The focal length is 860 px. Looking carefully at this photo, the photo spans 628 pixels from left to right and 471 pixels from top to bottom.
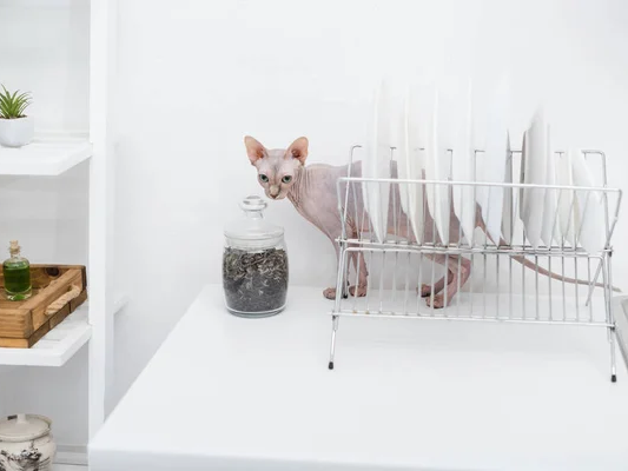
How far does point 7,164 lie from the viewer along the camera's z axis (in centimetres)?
132

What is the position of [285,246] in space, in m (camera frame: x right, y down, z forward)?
(-0.05, 0.02, 1.43)

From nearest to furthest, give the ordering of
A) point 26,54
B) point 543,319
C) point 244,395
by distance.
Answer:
point 244,395, point 543,319, point 26,54

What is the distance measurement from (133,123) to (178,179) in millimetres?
134

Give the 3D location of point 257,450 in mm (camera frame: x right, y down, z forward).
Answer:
(-65, 247, 982)

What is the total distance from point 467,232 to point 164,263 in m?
0.67

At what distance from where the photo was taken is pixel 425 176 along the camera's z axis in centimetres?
124

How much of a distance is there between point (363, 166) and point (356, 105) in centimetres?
33

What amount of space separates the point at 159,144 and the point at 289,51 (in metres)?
0.30

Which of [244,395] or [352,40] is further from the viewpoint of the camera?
[352,40]

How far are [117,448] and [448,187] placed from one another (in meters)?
0.61

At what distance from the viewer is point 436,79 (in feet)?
5.07

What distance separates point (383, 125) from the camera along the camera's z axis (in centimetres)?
124

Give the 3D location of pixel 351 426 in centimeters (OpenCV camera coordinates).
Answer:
(5, 23, 103)

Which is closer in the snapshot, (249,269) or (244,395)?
(244,395)

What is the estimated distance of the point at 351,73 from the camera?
1552 mm

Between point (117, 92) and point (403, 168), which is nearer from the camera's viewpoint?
point (403, 168)

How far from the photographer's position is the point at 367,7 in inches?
60.1

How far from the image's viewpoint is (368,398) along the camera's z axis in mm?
1112

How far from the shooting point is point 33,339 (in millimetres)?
1405

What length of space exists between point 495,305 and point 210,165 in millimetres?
583

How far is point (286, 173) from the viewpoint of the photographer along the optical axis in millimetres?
1390

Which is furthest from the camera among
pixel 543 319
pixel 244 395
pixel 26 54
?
pixel 26 54
